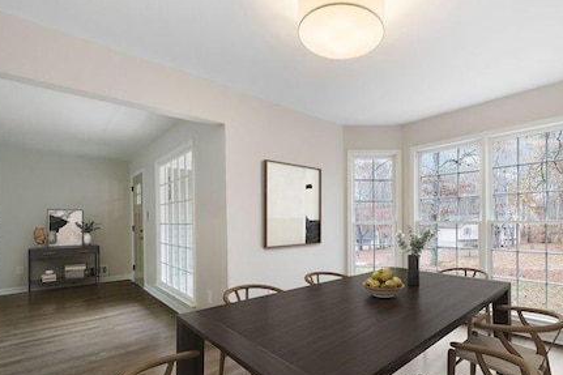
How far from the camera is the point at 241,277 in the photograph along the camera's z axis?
124 inches

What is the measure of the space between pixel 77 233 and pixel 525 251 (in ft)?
24.2

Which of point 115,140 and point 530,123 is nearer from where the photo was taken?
point 530,123

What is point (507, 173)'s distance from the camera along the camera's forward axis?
2.95m

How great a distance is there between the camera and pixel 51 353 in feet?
10.4

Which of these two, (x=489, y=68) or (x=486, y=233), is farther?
(x=486, y=233)

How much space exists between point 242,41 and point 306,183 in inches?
70.7

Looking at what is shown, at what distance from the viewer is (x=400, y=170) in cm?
395

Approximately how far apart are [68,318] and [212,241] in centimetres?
237

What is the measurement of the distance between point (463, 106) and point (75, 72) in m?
3.55

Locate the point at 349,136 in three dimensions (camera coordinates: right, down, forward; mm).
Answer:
(975, -685, 4182)

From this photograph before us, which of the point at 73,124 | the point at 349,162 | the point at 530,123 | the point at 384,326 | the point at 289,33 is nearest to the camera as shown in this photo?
the point at 384,326

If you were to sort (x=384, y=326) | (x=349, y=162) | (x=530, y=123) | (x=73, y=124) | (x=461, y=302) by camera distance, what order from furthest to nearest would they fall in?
1. (x=73, y=124)
2. (x=349, y=162)
3. (x=530, y=123)
4. (x=461, y=302)
5. (x=384, y=326)

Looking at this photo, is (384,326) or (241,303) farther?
(241,303)

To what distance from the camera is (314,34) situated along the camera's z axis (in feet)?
5.10

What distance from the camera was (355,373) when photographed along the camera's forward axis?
0.96 meters

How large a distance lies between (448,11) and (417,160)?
231 cm

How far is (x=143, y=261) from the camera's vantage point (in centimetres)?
634

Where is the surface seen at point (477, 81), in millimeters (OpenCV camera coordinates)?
(1831, -980, 2648)

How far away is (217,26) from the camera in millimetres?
2209

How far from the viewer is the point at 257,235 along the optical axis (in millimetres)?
3321

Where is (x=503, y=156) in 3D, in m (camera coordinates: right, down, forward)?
(2.42, -0.34, 2.99)

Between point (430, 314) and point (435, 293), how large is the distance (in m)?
0.45
